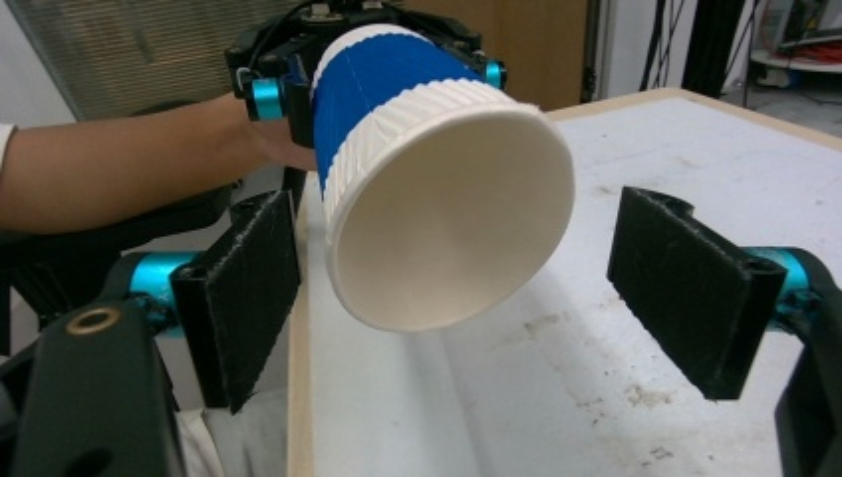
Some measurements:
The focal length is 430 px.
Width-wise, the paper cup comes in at 0.063 m.
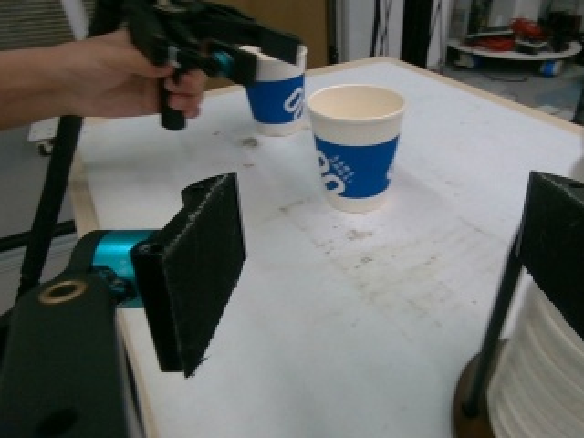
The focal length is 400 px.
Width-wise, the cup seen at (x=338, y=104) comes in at 0.063 m.
